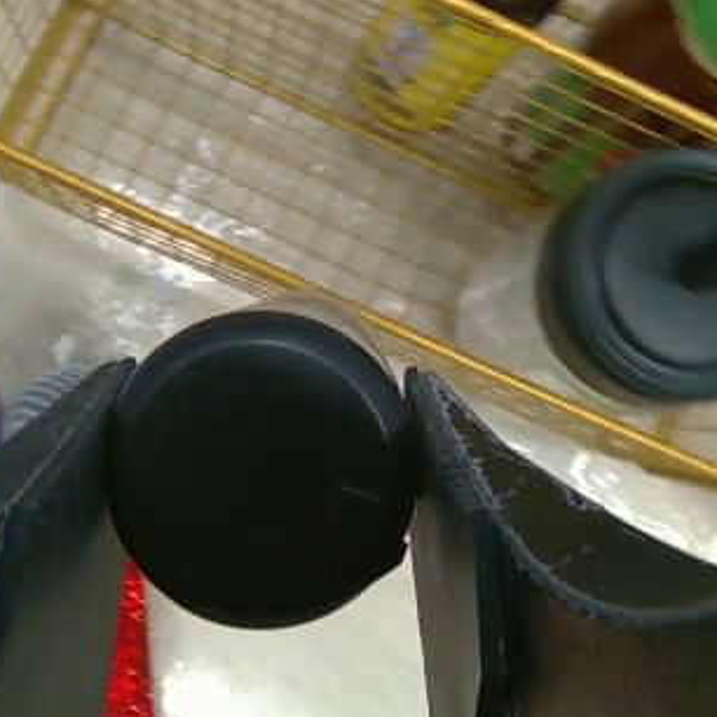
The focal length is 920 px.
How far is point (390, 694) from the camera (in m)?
0.33
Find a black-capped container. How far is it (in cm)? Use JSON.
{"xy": [261, 458], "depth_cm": 11.4}
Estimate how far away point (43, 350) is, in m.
0.34
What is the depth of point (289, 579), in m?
0.11
